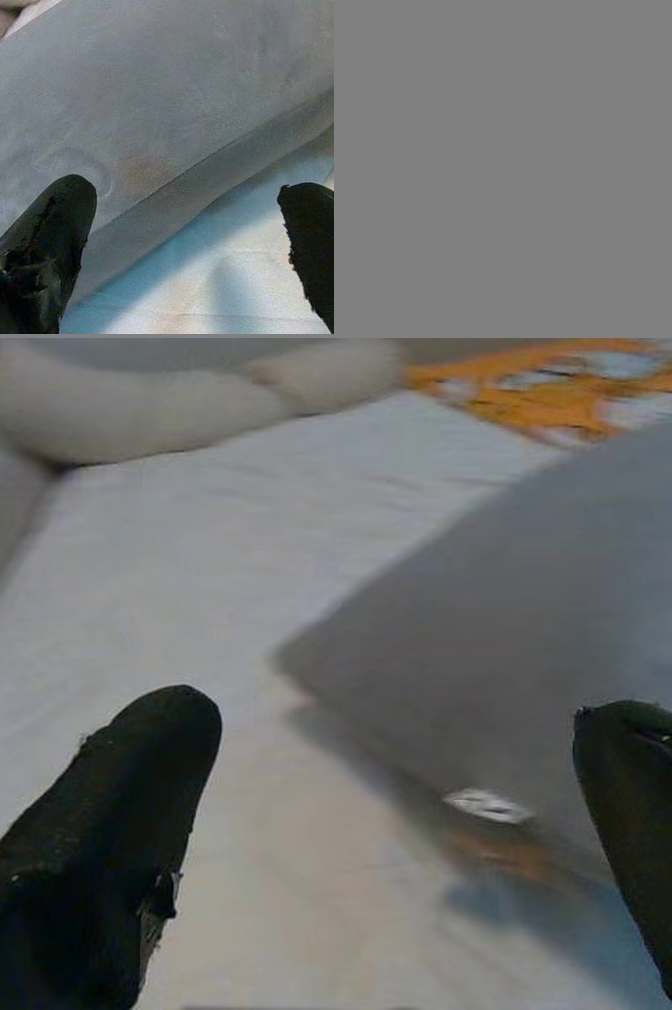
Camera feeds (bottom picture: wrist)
**Question:** The small white tag at (489, 805) is how far from the camera?
**Answer:** 226 millimetres

**Question:** Please compute the straight-line distance between the small white tag at (489, 805) and pixel (108, 592).
**Answer:** 515 millimetres

**Question:** Looking at this photo, would you say pixel (116, 753) is nearer to the camera than pixel (69, 439)? Reply YES or NO.
**Answer:** YES

**Question:** I'm trying to figure out if pixel (222, 462) or pixel (384, 751) is closer to the camera. Which?
**Answer:** Pixel (384, 751)

